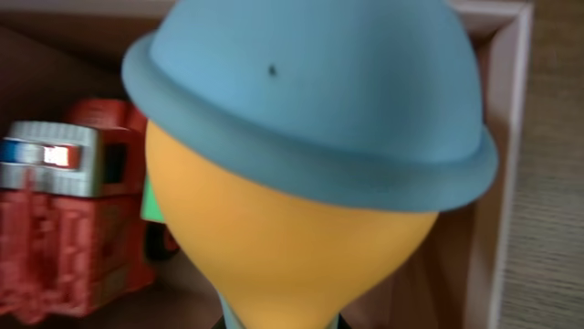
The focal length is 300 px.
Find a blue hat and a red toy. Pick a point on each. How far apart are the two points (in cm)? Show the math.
Blue hat: pixel (317, 91), depth: about 5.7 cm
Red toy: pixel (78, 238), depth: about 11.7 cm
Difference across the image: about 10.0 cm
Depth difference = 11.7 - 5.7 = 6.0 cm
Straight-line distance = sqrt(difference across the image^2 + depth difference^2) = sqrt(10.0^2 + 6.0^2) = 11.7 cm
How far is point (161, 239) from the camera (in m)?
0.15
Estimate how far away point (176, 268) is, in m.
0.18
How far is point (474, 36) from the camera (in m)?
0.09
